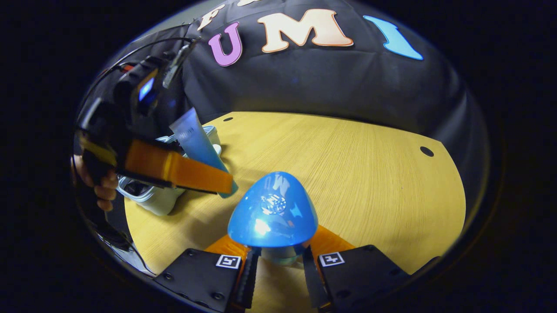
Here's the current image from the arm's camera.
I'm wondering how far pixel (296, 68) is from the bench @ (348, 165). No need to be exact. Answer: Around 49 centimeters.
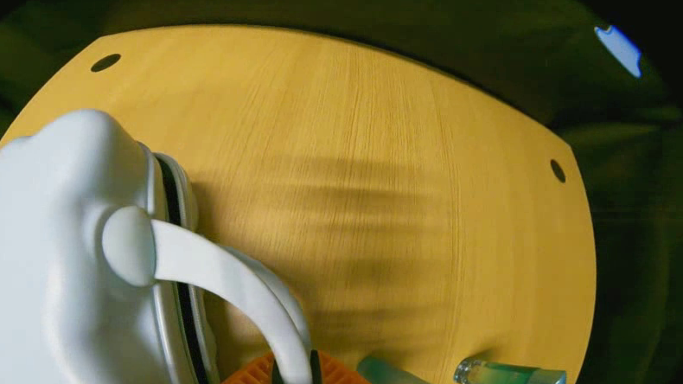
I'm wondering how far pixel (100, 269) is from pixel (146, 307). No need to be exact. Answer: Around 3 centimeters.
